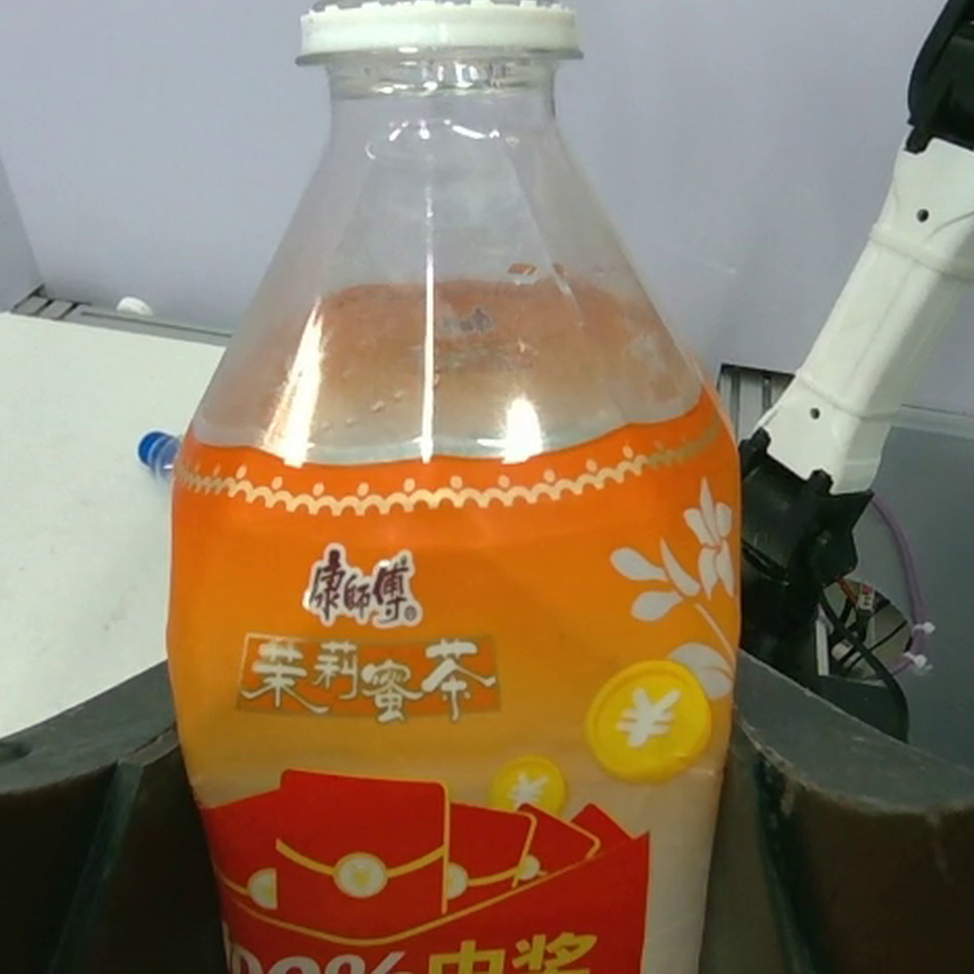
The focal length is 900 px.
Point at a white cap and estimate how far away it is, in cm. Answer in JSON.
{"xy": [469, 21], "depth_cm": 8.8}
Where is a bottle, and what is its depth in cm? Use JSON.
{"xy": [459, 612], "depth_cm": 7.8}
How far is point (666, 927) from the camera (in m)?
0.03
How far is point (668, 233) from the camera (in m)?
0.79
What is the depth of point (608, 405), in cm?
8.6
